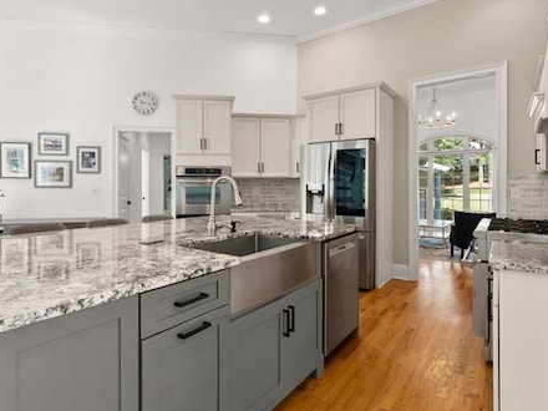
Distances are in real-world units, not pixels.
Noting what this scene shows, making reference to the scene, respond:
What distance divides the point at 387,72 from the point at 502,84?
131 cm

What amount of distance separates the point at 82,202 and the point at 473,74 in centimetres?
534

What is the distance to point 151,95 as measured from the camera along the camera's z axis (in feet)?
16.5

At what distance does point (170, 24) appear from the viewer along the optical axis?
4.84 metres

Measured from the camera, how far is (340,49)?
4.96m

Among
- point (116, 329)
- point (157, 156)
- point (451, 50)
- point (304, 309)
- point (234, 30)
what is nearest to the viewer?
point (116, 329)

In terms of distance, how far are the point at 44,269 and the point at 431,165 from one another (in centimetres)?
815

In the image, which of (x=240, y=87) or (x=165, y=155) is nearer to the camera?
(x=240, y=87)

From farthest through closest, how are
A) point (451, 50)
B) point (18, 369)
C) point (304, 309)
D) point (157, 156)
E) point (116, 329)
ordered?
point (157, 156)
point (451, 50)
point (304, 309)
point (116, 329)
point (18, 369)

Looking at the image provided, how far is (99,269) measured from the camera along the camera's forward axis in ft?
4.07

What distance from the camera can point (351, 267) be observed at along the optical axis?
262cm

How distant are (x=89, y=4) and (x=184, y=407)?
16.1 feet

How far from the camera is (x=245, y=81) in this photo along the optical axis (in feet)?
17.4

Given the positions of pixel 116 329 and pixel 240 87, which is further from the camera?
pixel 240 87

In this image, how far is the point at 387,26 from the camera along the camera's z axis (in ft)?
14.9

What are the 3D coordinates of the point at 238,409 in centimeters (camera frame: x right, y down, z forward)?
(-16, 90, 158)

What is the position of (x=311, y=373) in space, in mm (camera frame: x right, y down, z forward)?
(231, 1045, 2253)

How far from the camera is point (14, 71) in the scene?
455cm

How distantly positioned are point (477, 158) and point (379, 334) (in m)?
6.07

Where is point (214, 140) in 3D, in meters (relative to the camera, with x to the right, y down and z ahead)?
(-0.84, -0.93, 4.77)

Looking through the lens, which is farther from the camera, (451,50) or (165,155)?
(165,155)

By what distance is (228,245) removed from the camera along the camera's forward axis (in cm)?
231

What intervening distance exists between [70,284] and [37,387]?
28 centimetres
